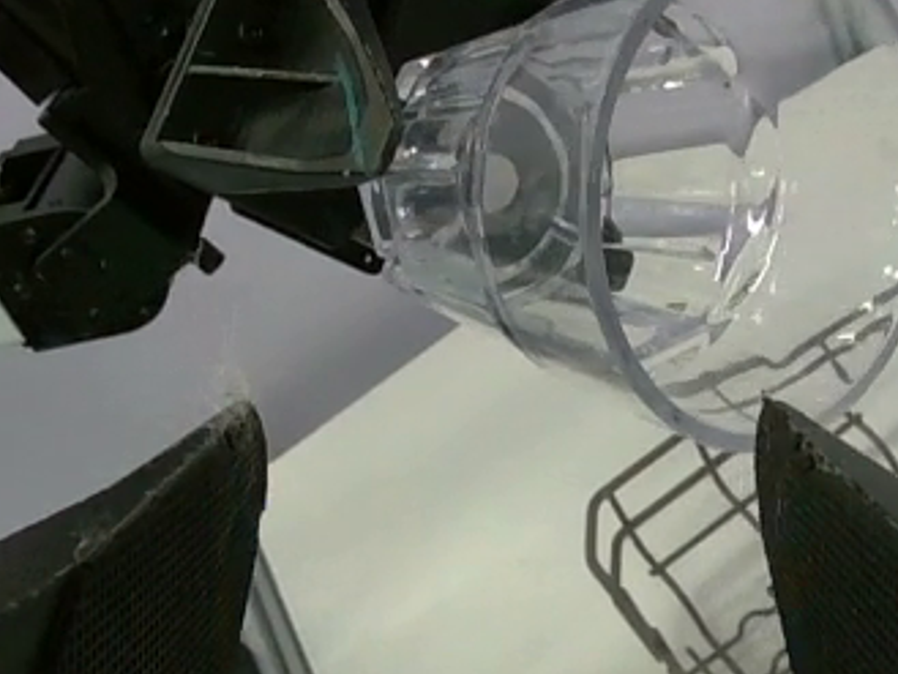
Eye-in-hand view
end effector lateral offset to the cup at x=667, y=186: Right: 31 millimeters
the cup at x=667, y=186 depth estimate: 204 millimeters
